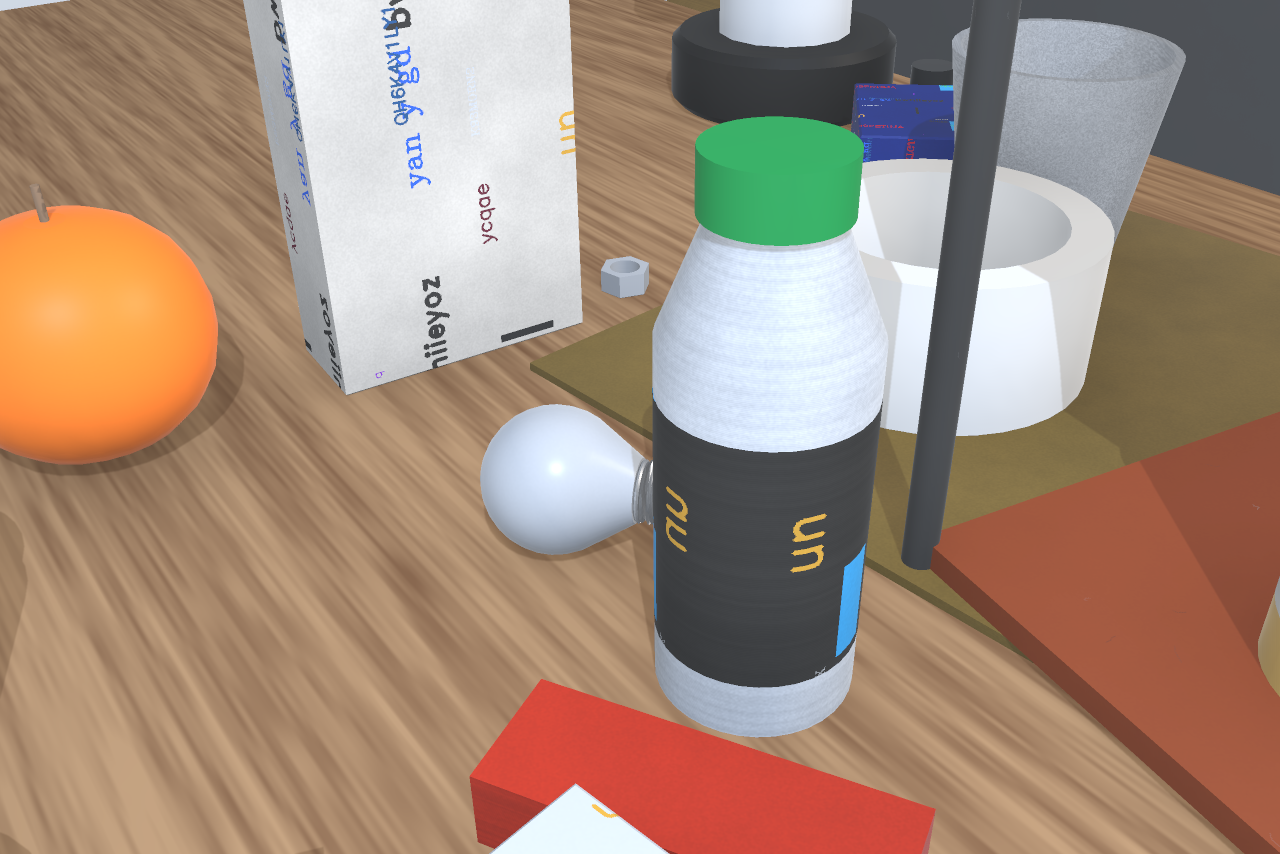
### I wonder if the nut at (625, 277) is further away from the camera than the bulb at (563, 480). Yes or no?
Yes.

### I wonder if the spot at (751, 416) is further away from the camera than the spot at (1043, 631). Yes or no?
No.

### I wonder if the spot at (798, 516) is further away from the camera than the spot at (619, 830). Yes or no?
Yes.

### I wonder if the bottle at (765, 431) is further away from the camera than the spot at (1053, 332). Yes or no?
No.

